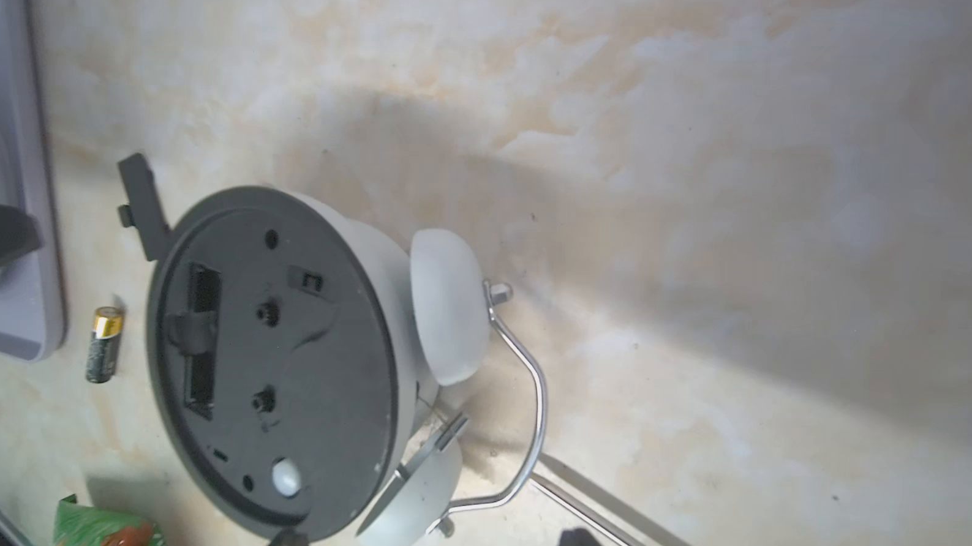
(1) In standard image pixel coordinates, would the check x(the battery at pixel (109, 317)) > x(the thin metal rod at pixel (546, 486)) pass?
Solution: no
(2) Starting at the middle of the photo, does the path to the battery at pixel (109, 317) head away from or towards the left border?
Solution: towards
(3) In image coordinates where y increases downward, which object has the bigger y value: the battery at pixel (109, 317) or the thin metal rod at pixel (546, 486)?
Solution: the thin metal rod
